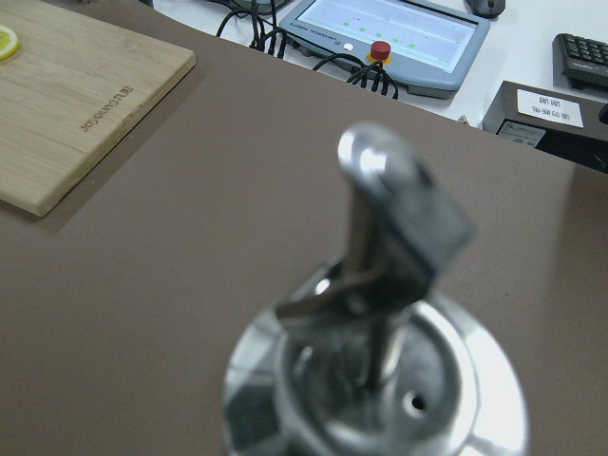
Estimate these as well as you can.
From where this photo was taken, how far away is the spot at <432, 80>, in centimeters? About 62.3 cm.
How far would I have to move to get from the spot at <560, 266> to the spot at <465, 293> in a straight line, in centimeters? ~9.4 cm
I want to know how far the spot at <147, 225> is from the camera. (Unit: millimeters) It's roughly 362 mm from the lens.
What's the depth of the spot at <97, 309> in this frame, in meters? Around 0.317 m.
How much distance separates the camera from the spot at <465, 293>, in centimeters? Estimated at 34.8 cm.
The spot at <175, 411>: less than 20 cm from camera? No.
